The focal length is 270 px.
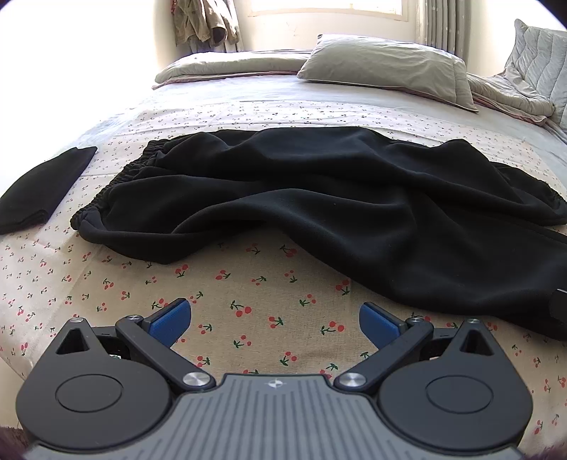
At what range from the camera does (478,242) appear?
238 millimetres

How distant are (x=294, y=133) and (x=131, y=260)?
28.4 centimetres

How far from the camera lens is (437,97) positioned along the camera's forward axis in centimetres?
68.2

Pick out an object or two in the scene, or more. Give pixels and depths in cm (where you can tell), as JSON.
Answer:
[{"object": "cherry-print sheet", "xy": [248, 301], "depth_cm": 22.4}, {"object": "folded black garment", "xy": [39, 191]}]

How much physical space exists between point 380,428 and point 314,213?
20.8cm

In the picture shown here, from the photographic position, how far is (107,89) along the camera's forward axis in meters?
1.285

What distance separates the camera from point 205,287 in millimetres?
237

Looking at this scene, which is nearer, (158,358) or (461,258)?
(158,358)

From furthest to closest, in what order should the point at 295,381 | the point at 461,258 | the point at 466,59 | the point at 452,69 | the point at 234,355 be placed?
the point at 466,59
the point at 452,69
the point at 461,258
the point at 234,355
the point at 295,381

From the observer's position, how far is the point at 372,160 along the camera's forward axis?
11.64 inches

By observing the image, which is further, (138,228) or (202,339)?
(138,228)

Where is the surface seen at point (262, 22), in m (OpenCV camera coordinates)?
(-0.125, -2.055, 1.824)

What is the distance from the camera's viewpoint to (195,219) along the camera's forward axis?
0.239m

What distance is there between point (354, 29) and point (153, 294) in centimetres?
261.8

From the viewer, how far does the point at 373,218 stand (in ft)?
0.803

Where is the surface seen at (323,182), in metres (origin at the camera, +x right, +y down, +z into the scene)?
(0.056, -0.070, 0.301)

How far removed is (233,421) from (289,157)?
30.9 centimetres

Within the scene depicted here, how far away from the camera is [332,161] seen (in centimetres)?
30.5
